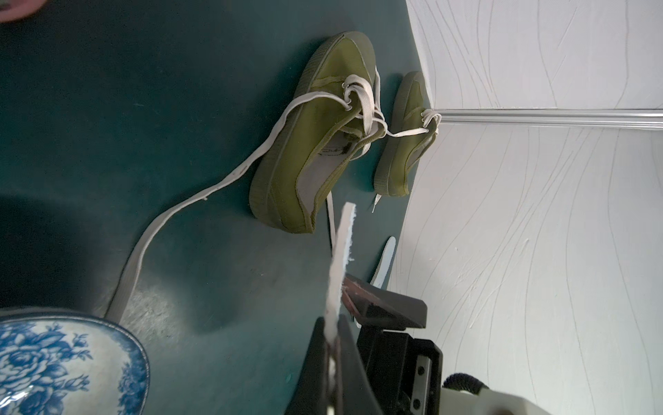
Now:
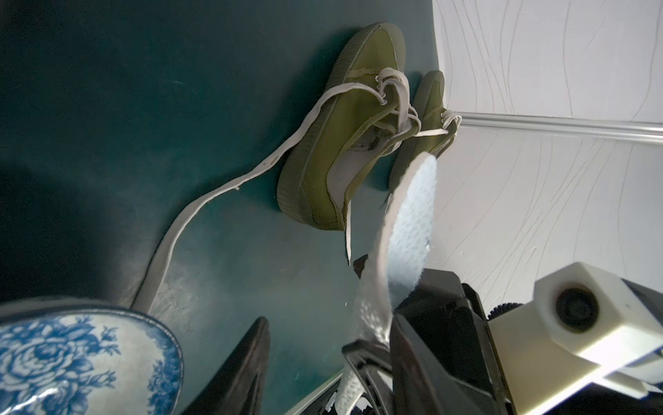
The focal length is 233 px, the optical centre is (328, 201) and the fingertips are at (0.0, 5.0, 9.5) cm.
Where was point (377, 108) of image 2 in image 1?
[343, 114]
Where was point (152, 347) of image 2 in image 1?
[118, 351]
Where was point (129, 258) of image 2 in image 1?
[101, 270]
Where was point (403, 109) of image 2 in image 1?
[367, 113]
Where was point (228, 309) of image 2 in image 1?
[206, 314]
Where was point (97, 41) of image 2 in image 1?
[55, 75]
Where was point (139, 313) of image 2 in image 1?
[98, 319]
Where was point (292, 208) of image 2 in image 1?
[263, 214]
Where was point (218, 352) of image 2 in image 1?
[200, 356]
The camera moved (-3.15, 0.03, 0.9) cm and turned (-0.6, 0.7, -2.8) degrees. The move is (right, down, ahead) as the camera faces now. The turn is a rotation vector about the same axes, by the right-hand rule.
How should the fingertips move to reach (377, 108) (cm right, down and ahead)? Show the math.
Match in image 1: (343, 114)
Lens distortion: small
Corrected for the turn = (343, 114) rotated by (0.6, -0.7, 2.8) degrees = (345, 112)
Parallax in x = 345 - 377 = -32 px
Pixels from centre = 345 - 328 = 17 px
Depth = (focal length * move right - pixels from centre * move ahead) / parallax = (233 * (-3.15) - 17 * 0.9) / (-32) = (-733.95 - 15.3) / (-32) = -749.25 / (-32) = 23.4 cm
Right of the camera ≈ 5.0 cm
Down from the camera ≈ -8.7 cm
From the fingertips = (right, down, depth) - fingertips = (5.0, -8.7, 23.4) - (0.0, 5.0, 9.5) = (5.0, -13.7, 13.9) cm
Between the fingers? no
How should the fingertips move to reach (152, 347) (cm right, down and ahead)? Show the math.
Match in image 1: (118, 351)
Lens distortion: small
Corrected for the turn = (118, 351) rotated by (0.6, -0.7, 2.8) degrees = (107, 339)
Parallax in x = 107 - 152 = -45 px
Pixels from centre = 107 - 328 = -221 px
Depth = (focal length * move right - pixels from centre * move ahead) / parallax = (233 * (-3.15) - (-221) * 0.9) / (-45) = (-733.95 - (-198.9)) / (-45) = -535.05 / (-45) = 11.9 cm
Right of the camera ≈ -9.1 cm
Down from the camera ≈ 7.0 cm
From the fingertips = (right, down, depth) - fingertips = (-9.1, 7.0, 11.9) - (0.0, 5.0, 9.5) = (-9.1, 2.0, 2.4) cm
Between the fingers? no
